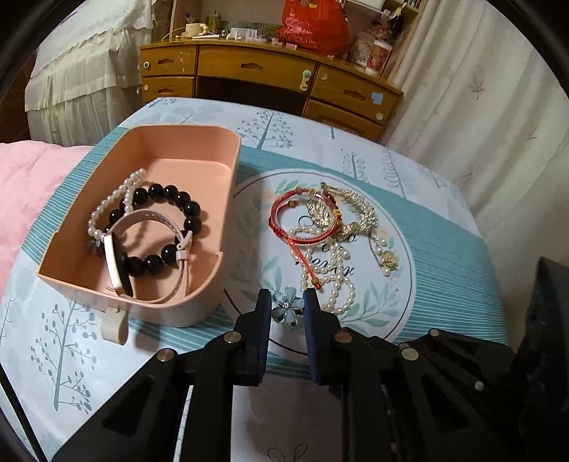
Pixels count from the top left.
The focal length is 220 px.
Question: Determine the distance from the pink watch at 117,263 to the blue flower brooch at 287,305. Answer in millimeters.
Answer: Straight line: 115 mm.

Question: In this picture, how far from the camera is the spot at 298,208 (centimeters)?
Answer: Somewhere near 20.9 cm.

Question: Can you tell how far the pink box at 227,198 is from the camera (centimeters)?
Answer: It's 13.6 cm away.

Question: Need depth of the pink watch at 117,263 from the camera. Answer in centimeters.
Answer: 10.6 cm, roughly.

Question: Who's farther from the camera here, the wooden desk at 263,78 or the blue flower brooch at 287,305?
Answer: The more distant is the wooden desk.

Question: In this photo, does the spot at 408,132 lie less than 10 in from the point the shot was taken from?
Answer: no

